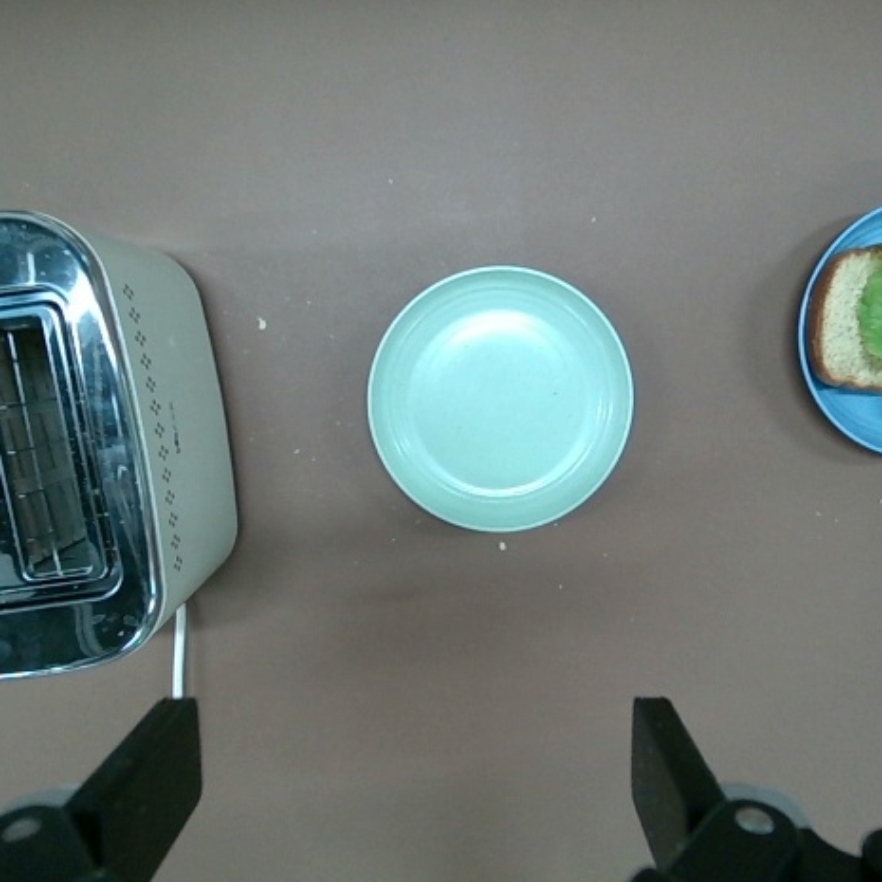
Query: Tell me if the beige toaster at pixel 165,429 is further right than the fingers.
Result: No.
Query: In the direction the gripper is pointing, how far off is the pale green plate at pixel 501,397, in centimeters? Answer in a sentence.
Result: The axial distance from the jaws to the pale green plate at pixel 501,397 is 40.8 cm.
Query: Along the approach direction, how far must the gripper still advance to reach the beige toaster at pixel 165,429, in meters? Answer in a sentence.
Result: Looking down the gripper's axis, the fingertips are behind the beige toaster at pixel 165,429 by 0.268 m.
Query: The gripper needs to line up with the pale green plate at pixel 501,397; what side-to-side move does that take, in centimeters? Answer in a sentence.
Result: Lining my fingers up with the pale green plate at pixel 501,397 takes a sideways move of 3.7 cm right.
